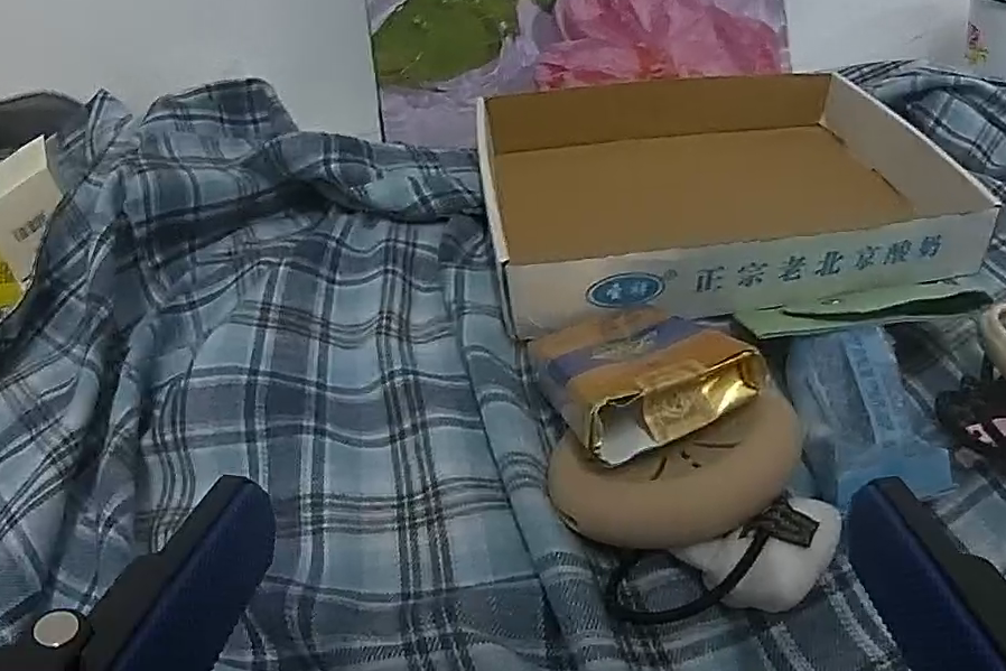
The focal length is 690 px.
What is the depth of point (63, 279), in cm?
31.7
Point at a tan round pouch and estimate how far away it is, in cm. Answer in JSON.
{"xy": [697, 488], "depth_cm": 18.2}
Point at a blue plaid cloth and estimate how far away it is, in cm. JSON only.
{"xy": [255, 297], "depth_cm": 30.3}
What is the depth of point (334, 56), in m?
0.516
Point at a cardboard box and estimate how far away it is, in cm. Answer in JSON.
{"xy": [697, 196], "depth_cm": 37.4}
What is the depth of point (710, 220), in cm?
35.4
